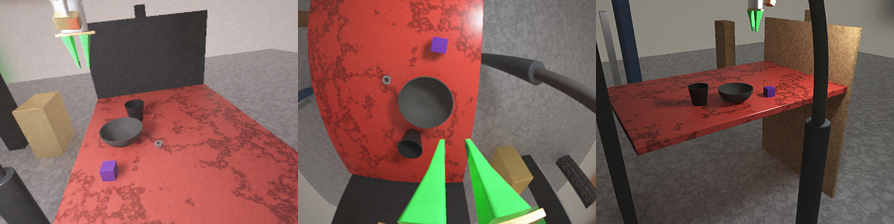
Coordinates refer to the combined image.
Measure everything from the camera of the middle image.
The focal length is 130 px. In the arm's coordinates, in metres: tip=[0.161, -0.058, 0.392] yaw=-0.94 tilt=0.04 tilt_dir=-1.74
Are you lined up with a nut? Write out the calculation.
Nut: pixel (385, 81)
Spot straight below the gripper: (443, 77)
Error right in the image ~ -0.180 m
Error up in the image ~ -0.001 m
Image right, in the arm's axes = (cos(yaw), sin(yaw)) = (cos(-0.94), sin(-0.94)) = (0.590, -0.808)
Image up, in the arm's axes = (-sin(yaw), cos(yaw)) = (0.808, 0.590)
Move = error right * image right + error up * image up = -0.180 * (0.590, -0.808) + (-0.001) * (0.808, 0.590) = (-0.107, 0.145) m
New position = tip + move = (0.161, -0.058) + (-0.107, 0.145) = (0.054, 0.087) m
Distance to move = sqrt((-0.107)**2 + 0.145**2) = 0.180 m
Lined up (within 0.02 m)? 0.180 >= 0.02, so no
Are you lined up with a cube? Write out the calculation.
Cube: pixel (439, 44)
Spot straight below the gripper: (443, 77)
Error right in the image ~ -0.010 m
Error up in the image ~ 0.095 m
Image right, in the arm's axes = (cos(yaw), sin(yaw)) = (cos(-0.94), sin(-0.94)) = (0.590, -0.808)
Image up, in the arm's axes = (-sin(yaw), cos(yaw)) = (0.808, 0.590)
Move = error right * image right + error up * image up = -0.010 * (0.590, -0.808) + 0.095 * (0.808, 0.590) = (0.071, 0.064) m
New position = tip + move = (0.161, -0.058) + (0.071, 0.064) = (0.232, 0.006) m
Distance to move = sqrt(0.071**2 + 0.064**2) = 0.096 m
Lined up (within 0.02 m)? 0.096 >= 0.02, so no
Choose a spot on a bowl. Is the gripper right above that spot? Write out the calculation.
Bowl: pixel (425, 102)
Spot straight below the gripper: (443, 77)
Error right in the image ~ -0.057 m
Error up in the image ~ -0.078 m
Image right, in the arm's axes = (cos(yaw), sin(yaw)) = (cos(-0.94), sin(-0.94)) = (0.590, -0.808)
Image up, in the arm's axes = (-sin(yaw), cos(yaw)) = (0.808, 0.590)
Move = error right * image right + error up * image up = -0.057 * (0.590, -0.808) + (-0.078) * (0.808, 0.590) = (-0.097, 0.000) m
New position = tip + move = (0.161, -0.058) + (-0.097, 0.000) = (0.064, -0.058) m
Distance to move = sqrt((-0.097)**2 + 0.000**2) = 0.097 m
Lined up (within 0.02 m)? 0.097 >= 0.02, so no
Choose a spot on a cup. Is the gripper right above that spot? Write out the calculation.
Cup: pixel (409, 146)
Spot straight below the gripper: (443, 77)
Error right in the image ~ -0.130 m
Error up in the image ~ -0.237 m
Image right, in the arm's axes = (cos(yaw), sin(yaw)) = (cos(-0.94), sin(-0.94)) = (0.590, -0.808)
Image up, in the arm's axes = (-sin(yaw), cos(yaw)) = (0.808, 0.590)
Move = error right * image right + error up * image up = -0.130 * (0.590, -0.808) + (-0.237) * (0.808, 0.590) = (-0.268, -0.035) m
New position = tip + move = (0.161, -0.058) + (-0.268, -0.035) = (-0.107, -0.093) m
Distance to move = sqrt((-0.268)**2 + (-0.035)**2) = 0.270 m
Lined up (within 0.02 m)? 0.270 >= 0.02, so no
